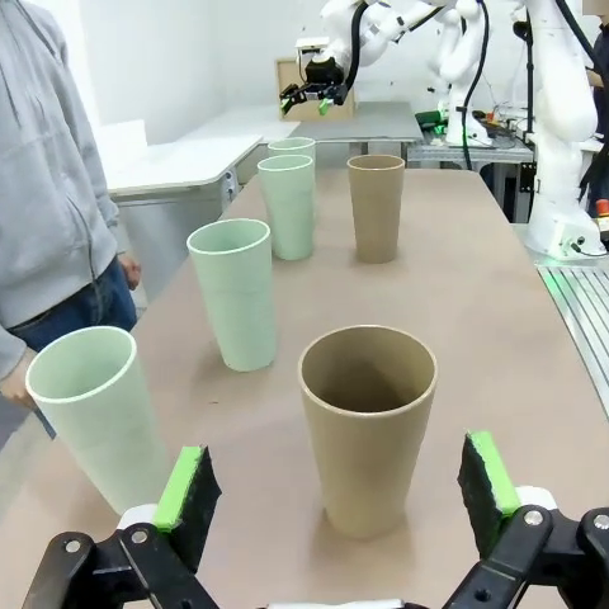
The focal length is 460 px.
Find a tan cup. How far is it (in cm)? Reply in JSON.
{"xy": [368, 425], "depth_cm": 24.8}
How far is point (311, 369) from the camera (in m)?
0.308
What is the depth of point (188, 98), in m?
2.755
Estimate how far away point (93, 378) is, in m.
0.354
